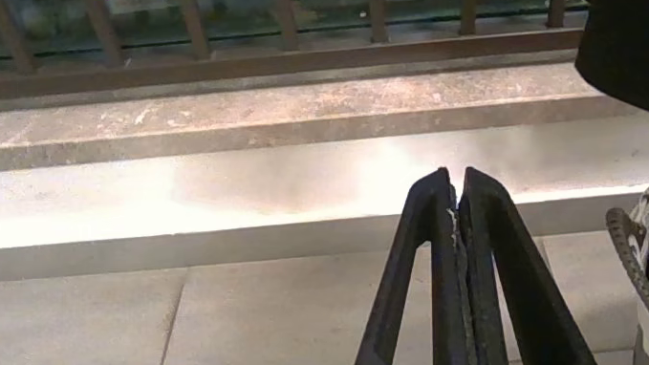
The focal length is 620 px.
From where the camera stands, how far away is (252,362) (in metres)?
0.869

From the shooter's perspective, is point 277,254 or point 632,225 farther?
point 277,254

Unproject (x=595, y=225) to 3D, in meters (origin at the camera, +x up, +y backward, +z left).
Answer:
(-0.066, -0.937, -0.432)

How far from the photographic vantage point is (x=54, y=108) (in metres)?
0.945

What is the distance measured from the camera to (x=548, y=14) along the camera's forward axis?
0.858 m

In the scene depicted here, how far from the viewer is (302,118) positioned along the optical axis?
2.763 feet

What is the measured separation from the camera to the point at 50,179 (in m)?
0.960

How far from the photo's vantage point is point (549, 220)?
935 millimetres

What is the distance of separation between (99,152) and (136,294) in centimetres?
24.7

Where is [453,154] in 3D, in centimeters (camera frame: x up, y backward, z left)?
(4.2, -90.1, -19.3)

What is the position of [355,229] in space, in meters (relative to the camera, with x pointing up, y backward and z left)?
(-0.074, -0.977, -0.053)

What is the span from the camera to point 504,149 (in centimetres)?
88.9

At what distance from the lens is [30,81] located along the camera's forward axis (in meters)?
0.914

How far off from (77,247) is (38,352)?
6.46 inches

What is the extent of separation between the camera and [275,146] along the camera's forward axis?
0.864 meters

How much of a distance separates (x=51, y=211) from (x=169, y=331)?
0.259 m

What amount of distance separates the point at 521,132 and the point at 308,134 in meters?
0.303

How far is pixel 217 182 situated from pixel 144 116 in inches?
5.35

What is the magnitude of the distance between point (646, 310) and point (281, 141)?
1.690 feet

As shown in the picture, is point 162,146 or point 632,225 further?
point 162,146

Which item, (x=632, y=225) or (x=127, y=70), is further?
(x=127, y=70)
